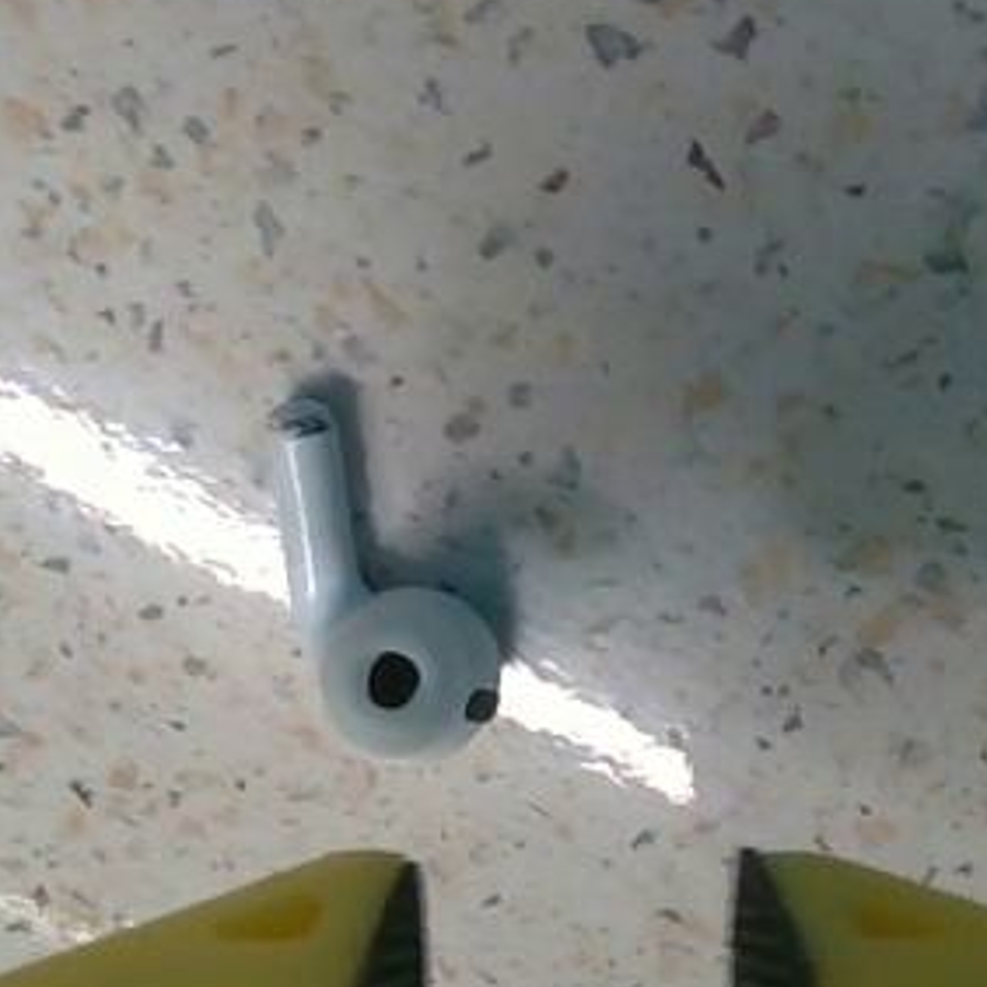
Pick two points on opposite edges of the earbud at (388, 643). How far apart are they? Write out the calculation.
Real span ≈ 2.8 cm
Opposite edges: (277, 491), (461, 743)
Span in pixels = √((461 − 277)² + (743 − 491)²) = 312 px
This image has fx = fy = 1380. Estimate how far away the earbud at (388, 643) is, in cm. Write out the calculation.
Distance = focal length × real span ÷ span in pixels = 1380 × 2.8 ÷ 312 = 12.4 cm
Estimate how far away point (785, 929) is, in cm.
7.6
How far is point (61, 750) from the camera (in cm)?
13.5
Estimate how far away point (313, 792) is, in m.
0.133
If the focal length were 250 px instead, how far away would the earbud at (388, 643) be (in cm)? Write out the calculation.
Distance = focal length × real span ÷ span in pixels = 250 × 2.8 ÷ 312 = 2.2 cm
